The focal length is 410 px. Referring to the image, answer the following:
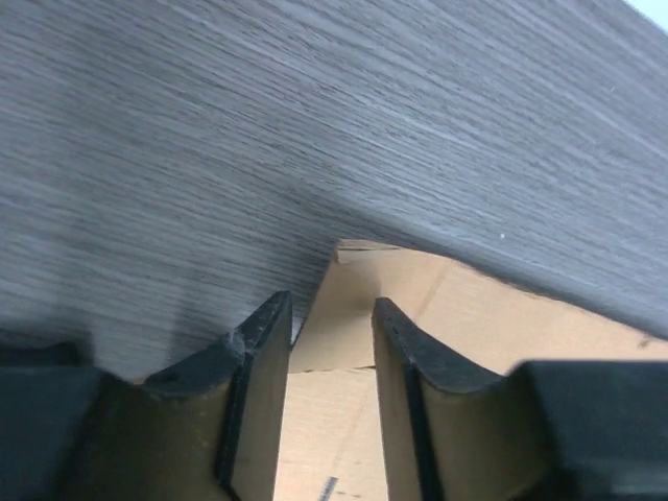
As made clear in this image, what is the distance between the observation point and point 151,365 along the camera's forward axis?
158mm

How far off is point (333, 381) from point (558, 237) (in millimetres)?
123

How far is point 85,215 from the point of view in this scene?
13.7 cm

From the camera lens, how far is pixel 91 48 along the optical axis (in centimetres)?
12.5

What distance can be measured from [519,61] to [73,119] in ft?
0.53

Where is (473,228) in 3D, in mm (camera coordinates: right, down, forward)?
(60, -10, 176)

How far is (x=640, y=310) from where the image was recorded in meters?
0.22

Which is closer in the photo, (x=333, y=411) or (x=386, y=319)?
(x=386, y=319)

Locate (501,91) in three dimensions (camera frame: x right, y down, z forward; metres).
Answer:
(0.067, -0.064, 0.162)

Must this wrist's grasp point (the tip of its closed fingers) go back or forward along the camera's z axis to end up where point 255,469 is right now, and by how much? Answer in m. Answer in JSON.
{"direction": "back", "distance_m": 0.064}

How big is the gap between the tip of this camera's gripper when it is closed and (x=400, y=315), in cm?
3.8

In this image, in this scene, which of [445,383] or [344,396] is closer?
[445,383]

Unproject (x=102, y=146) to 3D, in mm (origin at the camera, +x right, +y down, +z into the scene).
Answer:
(-76, -35, 133)

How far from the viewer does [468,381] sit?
7.1cm

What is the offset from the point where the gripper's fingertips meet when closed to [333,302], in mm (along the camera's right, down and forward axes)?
(2, 4, 19)

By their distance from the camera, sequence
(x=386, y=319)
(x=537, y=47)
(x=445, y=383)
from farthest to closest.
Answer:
(x=537, y=47) → (x=386, y=319) → (x=445, y=383)

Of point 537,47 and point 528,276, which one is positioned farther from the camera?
point 528,276

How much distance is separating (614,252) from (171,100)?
0.686 feet

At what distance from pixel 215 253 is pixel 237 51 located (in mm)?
70

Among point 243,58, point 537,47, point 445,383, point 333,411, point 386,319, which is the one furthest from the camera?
point 333,411

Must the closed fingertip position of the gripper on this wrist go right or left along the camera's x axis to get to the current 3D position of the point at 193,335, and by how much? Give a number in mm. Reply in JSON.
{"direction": "left", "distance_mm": 53}

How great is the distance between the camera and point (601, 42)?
16.7cm

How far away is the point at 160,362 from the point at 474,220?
141 millimetres

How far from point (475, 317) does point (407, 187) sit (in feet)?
0.24

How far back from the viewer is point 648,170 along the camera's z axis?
0.628 feet

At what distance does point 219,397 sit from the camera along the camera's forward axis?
6.1cm

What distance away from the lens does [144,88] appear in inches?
5.16
